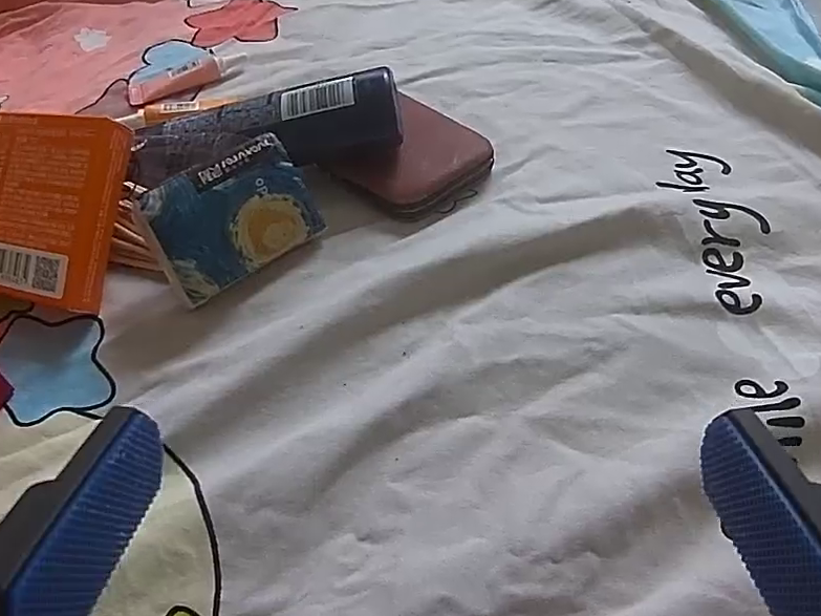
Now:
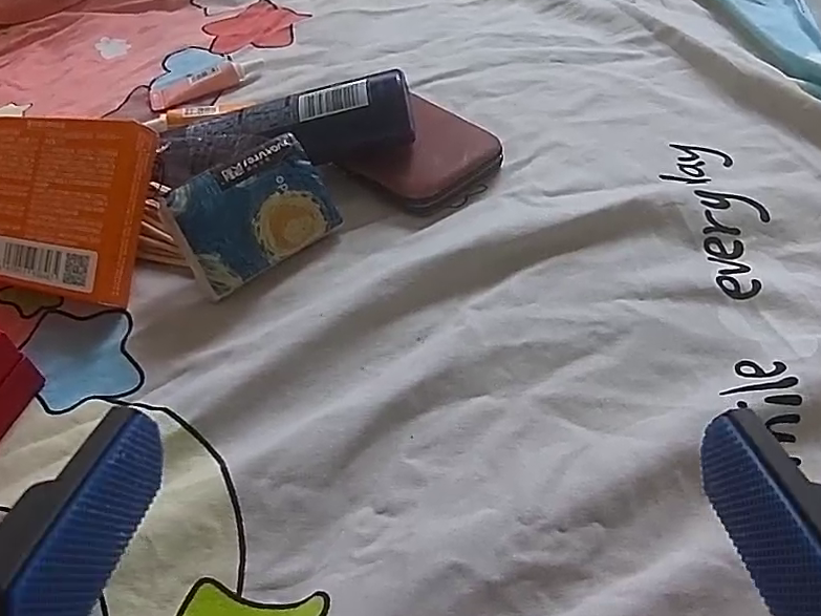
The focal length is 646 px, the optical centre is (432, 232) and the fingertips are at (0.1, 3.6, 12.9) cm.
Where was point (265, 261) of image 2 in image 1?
[243, 267]
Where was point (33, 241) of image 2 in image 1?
[2, 243]
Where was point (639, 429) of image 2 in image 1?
[635, 453]
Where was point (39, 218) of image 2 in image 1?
[9, 219]
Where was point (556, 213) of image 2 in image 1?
[549, 221]
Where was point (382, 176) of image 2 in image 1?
[367, 180]
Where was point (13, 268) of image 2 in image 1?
out of view
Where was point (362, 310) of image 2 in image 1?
[344, 322]
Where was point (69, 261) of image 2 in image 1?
[39, 265]
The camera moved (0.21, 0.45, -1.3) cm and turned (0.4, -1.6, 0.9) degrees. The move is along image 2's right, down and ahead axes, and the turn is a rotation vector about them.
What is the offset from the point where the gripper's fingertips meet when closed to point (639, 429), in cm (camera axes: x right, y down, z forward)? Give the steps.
In image 1: (635, 453)
Lens distortion: large, but it has little effect on this depth
Corrected for the turn = (635, 453) rotated by (-0.4, 1.6, -0.9) degrees = (659, 457)
Shift in y = 457 − 429 = 28 px
Pixels from centre = 457 − 232 = 225 px
Depth = (focal length × move down − pixels from centre × move ahead) / shift = (646 × 0.45 − 225 × (-1.3)) / 28 = (290.7 − (-292.5)) / 28 = 583.2 / 28 = 20.8 cm
Right of the camera ≈ 7.1 cm
Down from the camera ≈ 6.8 cm
From the fingertips = (right, down, depth) − fingertips = (7.1, 6.8, 20.8) − (0.1, 3.6, 12.9) = (7.0, 3.2, 7.9) cm
Would the fingertips close on that exact spot? no
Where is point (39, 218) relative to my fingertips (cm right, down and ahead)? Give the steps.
In image 1: (9, 219)
Lens distortion: large, but it has little effect on this depth
Corrected for the turn = (9, 219) rotated by (-0.4, 1.6, -0.9) degrees = (34, 230)
Shift in y = 230 − 218 = 12 px
Pixels from centre = 230 − 232 = -2 px
Depth = (focal length × move down − pixels from centre × move ahead) / shift = (646 × 0.45 − (-2) × (-1.3)) / 12 = (290.7 − 2.6) / 12 = 288.1 / 12 = 24.0 cm
Right of the camera ≈ -16.9 cm
Down from the camera ≈ -0.6 cm
From the fingertips = (right, down, depth) − fingertips = (-16.9, -0.6, 24.0) − (0.1, 3.6, 12.9) = (-17.0, -4.2, 11.1) cm
Would the fingertips close on that exact spot? no
